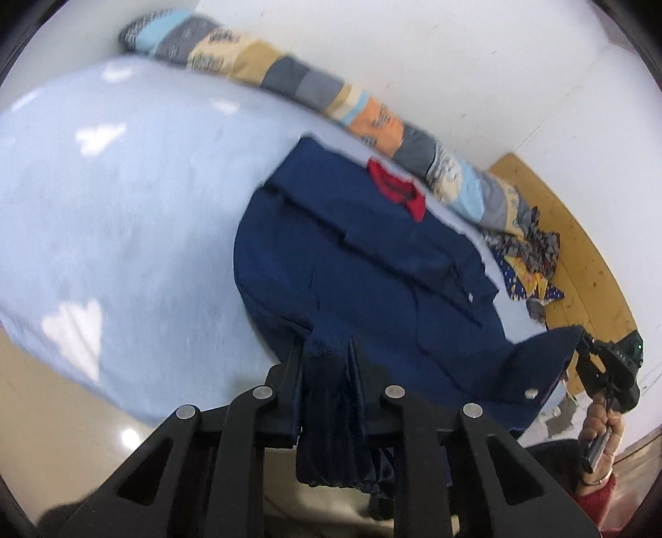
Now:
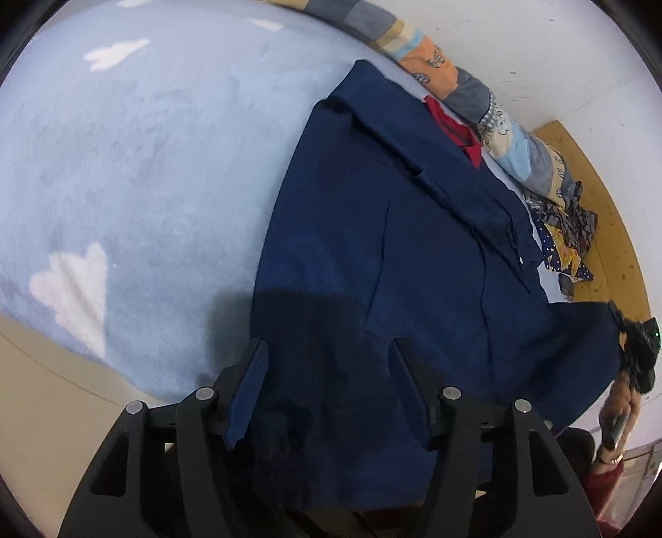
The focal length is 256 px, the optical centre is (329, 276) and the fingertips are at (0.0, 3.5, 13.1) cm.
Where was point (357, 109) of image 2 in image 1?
[288, 188]
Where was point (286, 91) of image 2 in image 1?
[233, 177]
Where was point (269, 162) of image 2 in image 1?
[215, 242]
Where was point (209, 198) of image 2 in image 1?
[171, 269]
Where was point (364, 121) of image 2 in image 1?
[294, 199]
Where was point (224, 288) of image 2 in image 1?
[182, 334]
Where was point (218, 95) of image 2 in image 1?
[178, 185]
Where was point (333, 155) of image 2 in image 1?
[264, 232]
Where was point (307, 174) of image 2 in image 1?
[242, 250]
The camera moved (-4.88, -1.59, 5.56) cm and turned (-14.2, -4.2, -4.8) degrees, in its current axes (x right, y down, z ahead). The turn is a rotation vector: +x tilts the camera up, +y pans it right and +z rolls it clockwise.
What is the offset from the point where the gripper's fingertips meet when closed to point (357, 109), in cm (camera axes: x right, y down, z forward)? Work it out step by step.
Same point in image 1: (288, 188)
Lens distortion: too large to triangulate
Estimated depth ~ 24.3 cm
Right of the camera ~ 3.2 cm
Down from the camera ~ -18.9 cm
From the fingertips = (right, down, depth) - fingertips = (3.2, -18.9, 24.3) - (0.0, 3.5, 13.1) = (3.2, -22.4, 11.2) cm
Would closing now pinch that exact spot? no
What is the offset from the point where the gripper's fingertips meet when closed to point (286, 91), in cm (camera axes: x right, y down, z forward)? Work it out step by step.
Same point in image 1: (233, 177)
Lens distortion: too large to triangulate
Estimated depth ~ 23.2 cm
Right of the camera ~ -4.8 cm
Down from the camera ~ -21.1 cm
From the fingertips = (right, down, depth) - fingertips = (-4.8, -21.1, 23.2) - (0.0, 3.5, 13.1) = (-4.8, -24.6, 10.1) cm
Would closing now pinch that exact spot? no
